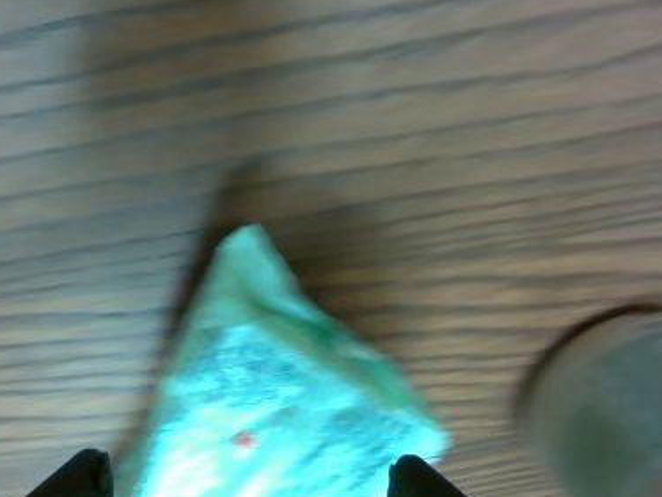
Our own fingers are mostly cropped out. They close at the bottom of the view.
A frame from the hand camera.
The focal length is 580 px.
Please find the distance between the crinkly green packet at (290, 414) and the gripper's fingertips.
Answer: My estimate: 35 mm.
